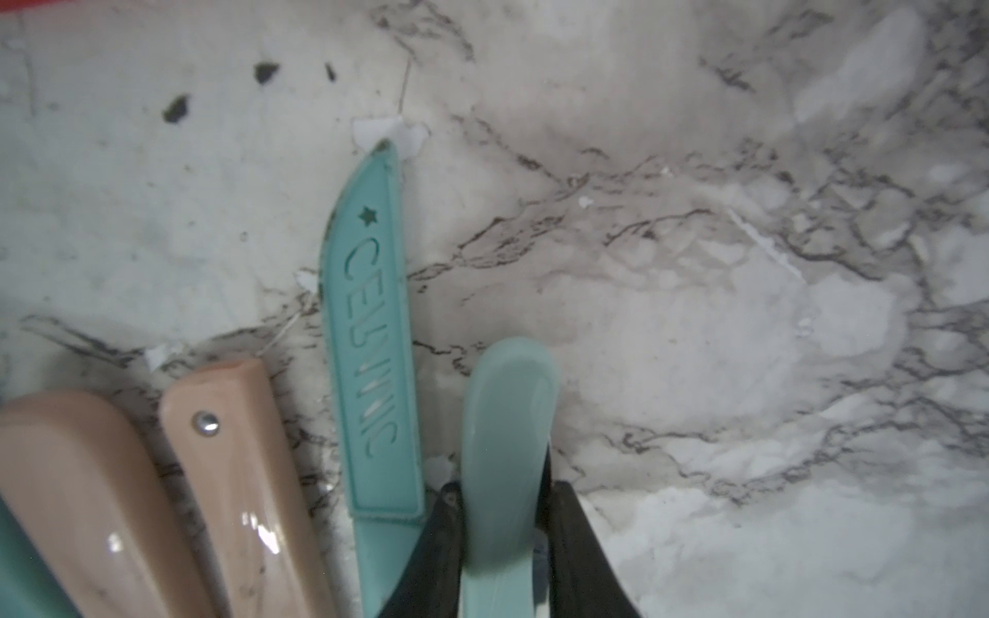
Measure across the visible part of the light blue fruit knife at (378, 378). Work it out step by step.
Physical size ≈ 1.8 cm
Edge pixels: (332, 382), (413, 376)
Apparent size = √((413 − 332)² + (382 − 376)²) = 81 px
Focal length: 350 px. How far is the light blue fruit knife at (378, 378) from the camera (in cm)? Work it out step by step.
Distance = focal length × physical size / apparent size = 350 × 1.8 / 81 = 7.8 cm
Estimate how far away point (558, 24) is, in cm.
7.9
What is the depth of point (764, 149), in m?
0.091
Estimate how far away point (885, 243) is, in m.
0.101
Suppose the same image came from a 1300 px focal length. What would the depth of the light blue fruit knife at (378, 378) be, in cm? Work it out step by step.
Distance = focal length × physical size / apparent size = 1300 × 1.8 / 81 = 28.9 cm
